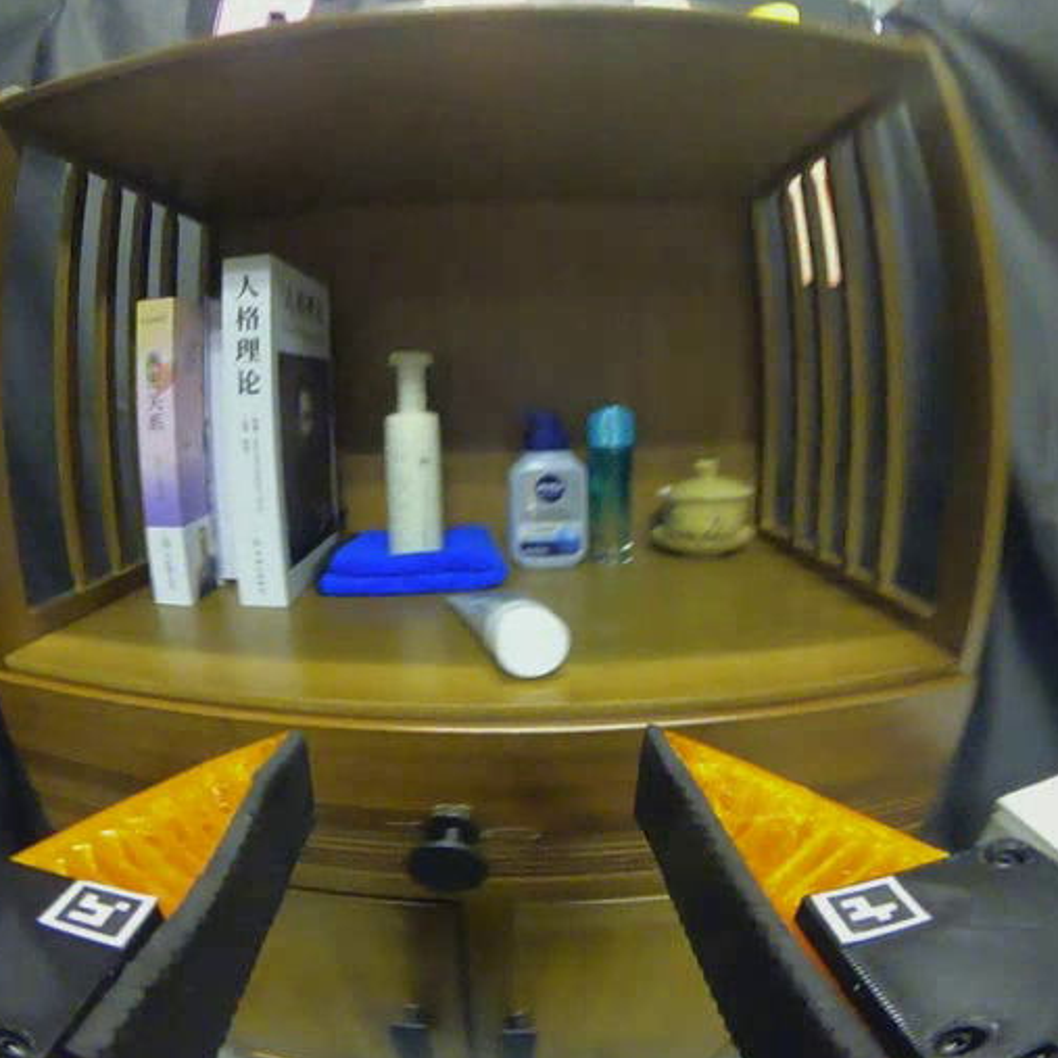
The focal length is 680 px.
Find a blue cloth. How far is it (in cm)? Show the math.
Location: (372, 574)
Endpoints: (327, 568), (499, 555)
Span in the image = √((499 - 327)² + (568 - 555)²) = 172 px
True span ≈ 12.4 cm
Distance from the camera = focal length · true span / span in the image = 680 · 12.4 / 172 = 49.0 cm
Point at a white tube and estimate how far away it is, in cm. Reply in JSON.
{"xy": [512, 620], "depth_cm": 32.6}
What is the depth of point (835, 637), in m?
0.346
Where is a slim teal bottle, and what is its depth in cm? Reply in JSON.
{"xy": [612, 428], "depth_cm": 53.0}
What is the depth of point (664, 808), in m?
0.119
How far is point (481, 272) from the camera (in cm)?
61.4
